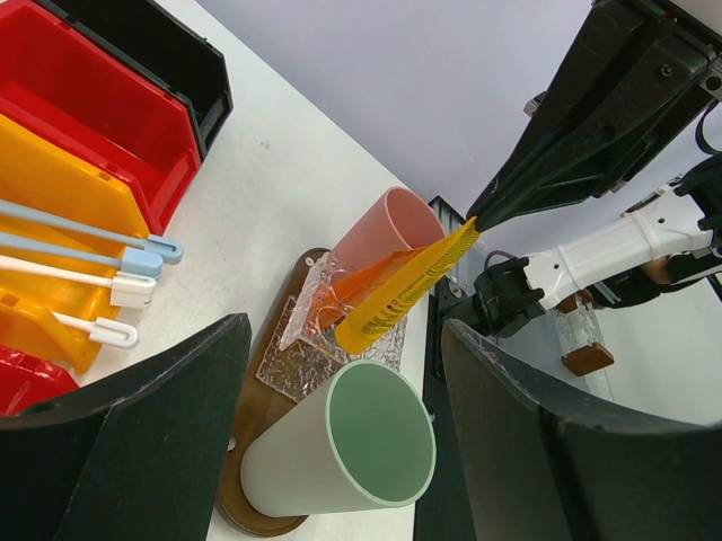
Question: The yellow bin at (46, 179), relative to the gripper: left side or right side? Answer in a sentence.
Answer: I'd say left.

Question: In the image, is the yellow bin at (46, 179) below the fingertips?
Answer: No.

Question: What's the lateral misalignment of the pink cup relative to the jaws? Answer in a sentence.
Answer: It's 52 mm to the right.

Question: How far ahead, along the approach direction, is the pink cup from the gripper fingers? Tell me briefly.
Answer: Around 261 mm to go.

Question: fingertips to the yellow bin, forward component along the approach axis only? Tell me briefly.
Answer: 163 mm in the pointing direction.

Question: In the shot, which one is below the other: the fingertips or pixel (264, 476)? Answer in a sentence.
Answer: In the shot, pixel (264, 476) is below the fingertips.

